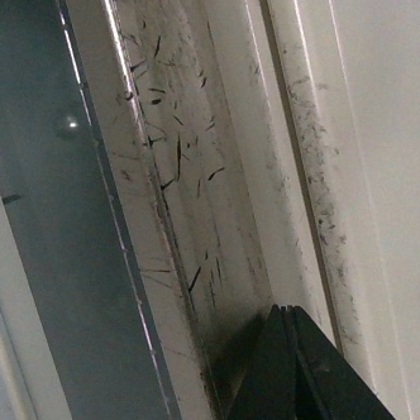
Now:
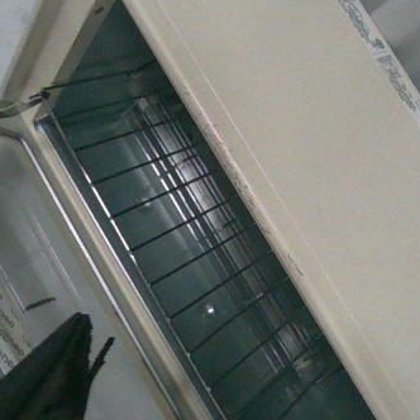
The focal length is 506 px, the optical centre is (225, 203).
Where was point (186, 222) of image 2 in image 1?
hidden
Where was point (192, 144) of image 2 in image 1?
hidden
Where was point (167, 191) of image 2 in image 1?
hidden
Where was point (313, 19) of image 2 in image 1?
out of view
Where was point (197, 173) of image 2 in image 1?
hidden
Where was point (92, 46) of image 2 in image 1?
out of view
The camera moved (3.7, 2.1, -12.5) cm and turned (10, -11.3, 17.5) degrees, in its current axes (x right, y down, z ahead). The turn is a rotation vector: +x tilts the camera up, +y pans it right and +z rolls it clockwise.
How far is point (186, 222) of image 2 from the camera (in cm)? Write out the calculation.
In image 1: hidden, so can't triangulate
Depth ≈ 39.9 cm
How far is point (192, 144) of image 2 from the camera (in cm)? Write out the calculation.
In image 1: hidden, so can't triangulate
Depth ≈ 42.2 cm
